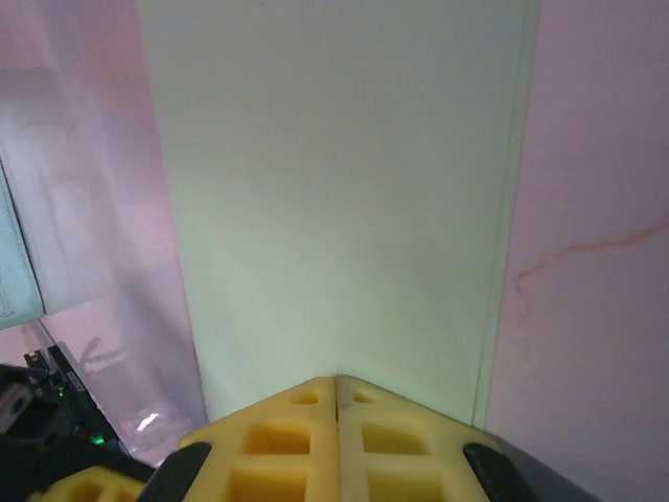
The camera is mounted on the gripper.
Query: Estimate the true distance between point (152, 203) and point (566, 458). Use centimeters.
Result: 13.6
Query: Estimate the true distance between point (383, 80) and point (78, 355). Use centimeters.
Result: 42.5
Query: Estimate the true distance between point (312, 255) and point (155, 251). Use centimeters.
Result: 9.2
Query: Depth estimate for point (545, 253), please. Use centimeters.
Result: 5.3
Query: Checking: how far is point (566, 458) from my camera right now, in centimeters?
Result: 5.9
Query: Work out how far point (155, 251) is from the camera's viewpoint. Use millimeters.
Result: 154
